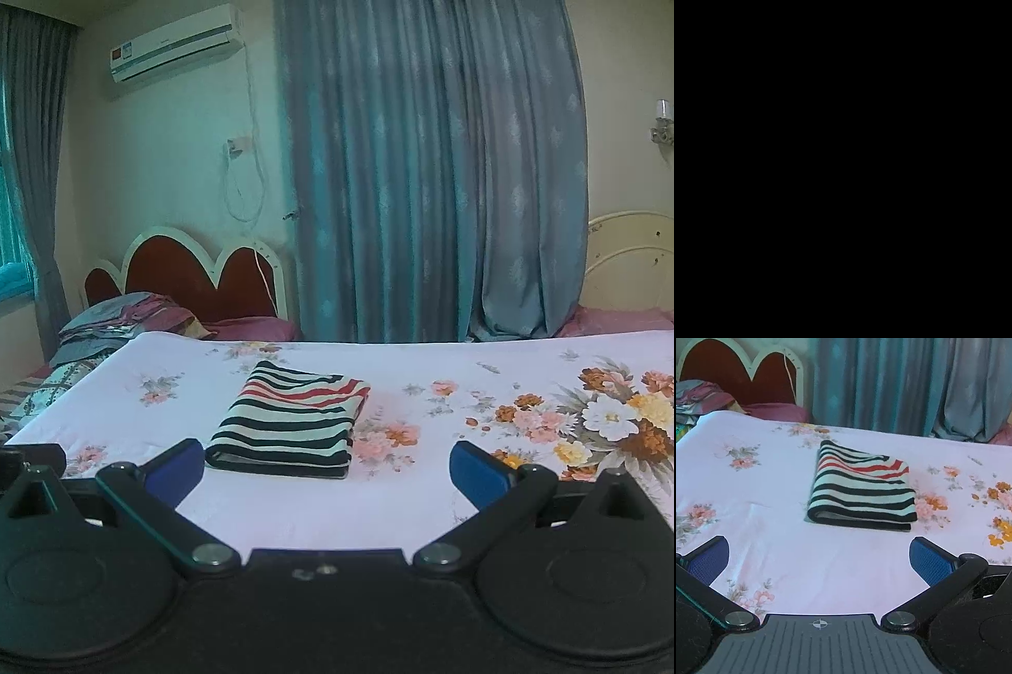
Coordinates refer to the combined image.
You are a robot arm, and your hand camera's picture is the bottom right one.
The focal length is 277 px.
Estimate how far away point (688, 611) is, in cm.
6.0
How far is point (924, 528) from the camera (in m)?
0.61
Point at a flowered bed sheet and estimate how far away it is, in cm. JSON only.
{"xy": [783, 550], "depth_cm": 56.6}
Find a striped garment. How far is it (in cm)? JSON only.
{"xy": [863, 492], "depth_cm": 65.5}
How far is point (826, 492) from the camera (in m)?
0.65
